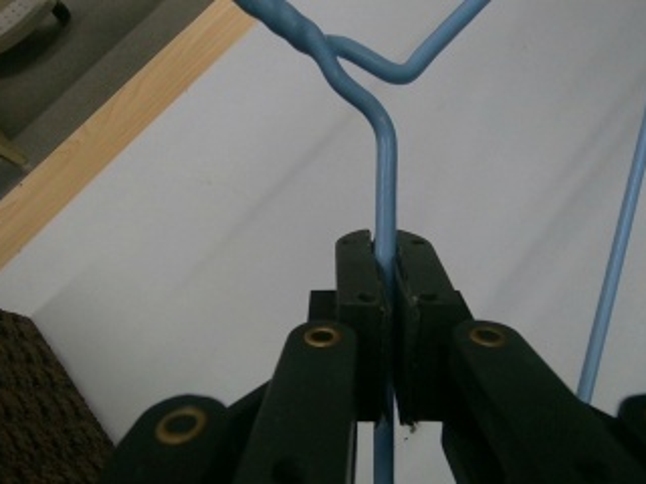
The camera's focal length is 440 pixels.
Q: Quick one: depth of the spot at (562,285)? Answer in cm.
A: Approximately 25.3 centimeters
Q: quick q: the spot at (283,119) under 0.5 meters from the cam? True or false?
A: True
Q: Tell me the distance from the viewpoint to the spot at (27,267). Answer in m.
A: Approximately 0.368 meters
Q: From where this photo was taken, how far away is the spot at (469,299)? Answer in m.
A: Approximately 0.264 meters
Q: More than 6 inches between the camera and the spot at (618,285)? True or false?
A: True
